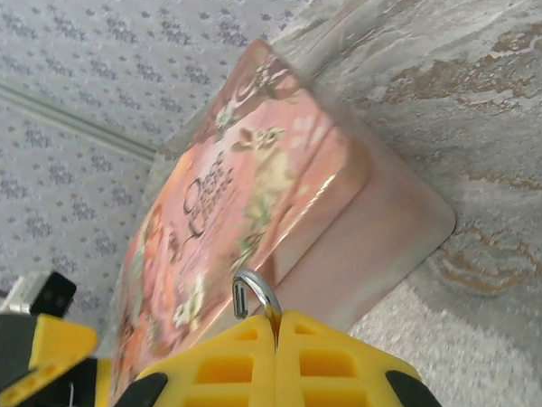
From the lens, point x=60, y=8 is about 48 centimeters away.
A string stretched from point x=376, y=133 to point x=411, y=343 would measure 14 centimeters.
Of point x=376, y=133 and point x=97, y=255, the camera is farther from point x=97, y=255.
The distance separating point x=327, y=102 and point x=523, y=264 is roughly 11 centimeters.
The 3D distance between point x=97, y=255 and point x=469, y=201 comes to 73 centimeters.
